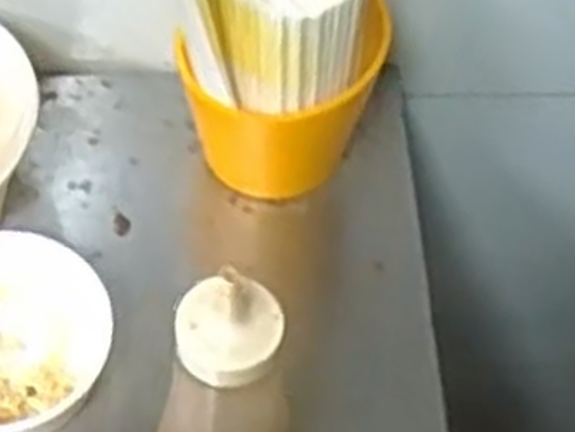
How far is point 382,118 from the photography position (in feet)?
2.584

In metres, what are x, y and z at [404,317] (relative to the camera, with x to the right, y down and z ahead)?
(0.066, 0.057, 0.708)

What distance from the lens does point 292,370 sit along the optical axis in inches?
27.27

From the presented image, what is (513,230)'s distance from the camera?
104.2 centimetres

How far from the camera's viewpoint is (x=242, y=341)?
0.490 m

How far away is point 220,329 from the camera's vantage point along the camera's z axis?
49.7 cm

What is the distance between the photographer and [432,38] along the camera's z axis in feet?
2.560

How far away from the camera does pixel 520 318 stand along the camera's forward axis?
110.4 centimetres

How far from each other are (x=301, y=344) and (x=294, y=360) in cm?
1.2

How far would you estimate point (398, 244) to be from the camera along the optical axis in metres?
0.731

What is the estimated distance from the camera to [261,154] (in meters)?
0.739

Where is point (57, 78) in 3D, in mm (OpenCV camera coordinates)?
(-146, -87, 796)

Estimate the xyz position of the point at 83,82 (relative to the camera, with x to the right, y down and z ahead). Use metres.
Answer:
(-0.130, -0.085, 0.797)
